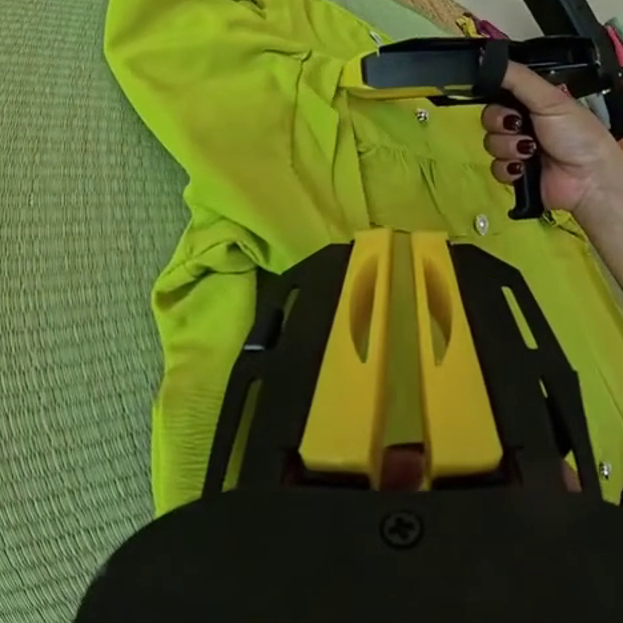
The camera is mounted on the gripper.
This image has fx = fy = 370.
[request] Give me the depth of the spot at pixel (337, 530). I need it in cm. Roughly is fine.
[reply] about 5 cm
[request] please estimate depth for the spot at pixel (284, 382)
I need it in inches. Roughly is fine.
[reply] about 3 in
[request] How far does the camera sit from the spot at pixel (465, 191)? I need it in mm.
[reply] about 376 mm
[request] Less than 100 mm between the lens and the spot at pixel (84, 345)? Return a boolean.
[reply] false
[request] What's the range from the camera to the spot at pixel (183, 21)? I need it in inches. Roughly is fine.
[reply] about 9 in
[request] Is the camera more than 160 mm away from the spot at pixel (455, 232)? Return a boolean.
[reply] true
